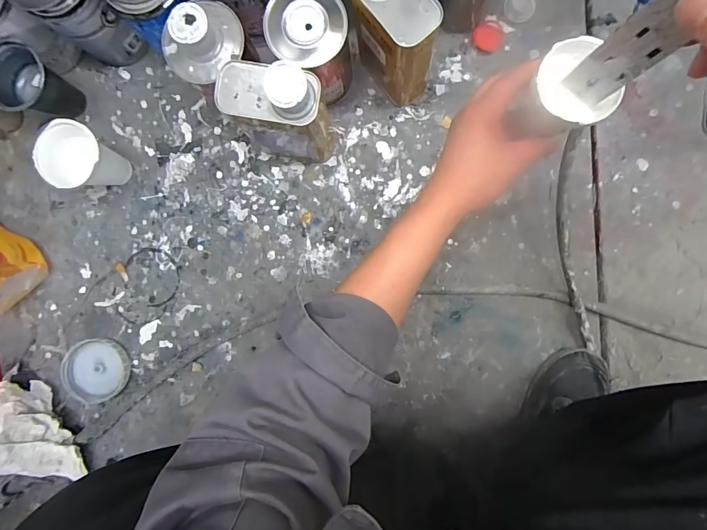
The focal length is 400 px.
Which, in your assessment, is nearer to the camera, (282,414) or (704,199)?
(282,414)

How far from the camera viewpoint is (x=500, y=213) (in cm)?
60.9

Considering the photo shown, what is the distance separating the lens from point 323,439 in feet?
0.936

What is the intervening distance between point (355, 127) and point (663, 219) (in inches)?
19.09

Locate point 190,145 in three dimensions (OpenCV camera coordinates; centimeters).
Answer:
(-25.7, -18.9, 64.5)

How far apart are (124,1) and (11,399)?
61.2 cm

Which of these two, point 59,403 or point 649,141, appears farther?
point 59,403

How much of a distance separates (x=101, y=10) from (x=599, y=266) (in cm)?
78.6

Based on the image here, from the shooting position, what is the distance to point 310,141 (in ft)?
2.035

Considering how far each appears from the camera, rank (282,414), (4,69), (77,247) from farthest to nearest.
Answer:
1. (77,247)
2. (4,69)
3. (282,414)

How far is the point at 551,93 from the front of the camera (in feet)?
1.001

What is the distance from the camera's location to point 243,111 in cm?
45.8

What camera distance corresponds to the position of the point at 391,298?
0.338 m

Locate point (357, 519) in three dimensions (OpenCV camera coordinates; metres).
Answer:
(0.003, 0.142, 0.225)

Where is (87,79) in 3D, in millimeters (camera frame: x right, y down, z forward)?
(-428, -298, 659)

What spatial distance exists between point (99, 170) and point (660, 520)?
0.698m

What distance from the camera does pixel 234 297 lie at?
64.9 cm

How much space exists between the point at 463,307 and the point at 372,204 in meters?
0.214

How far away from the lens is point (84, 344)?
0.658m

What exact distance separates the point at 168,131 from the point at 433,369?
0.563 m

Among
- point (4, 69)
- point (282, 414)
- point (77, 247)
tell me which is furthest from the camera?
point (77, 247)

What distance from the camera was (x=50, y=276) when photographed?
67.3 centimetres

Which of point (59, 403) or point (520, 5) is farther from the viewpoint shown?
point (59, 403)
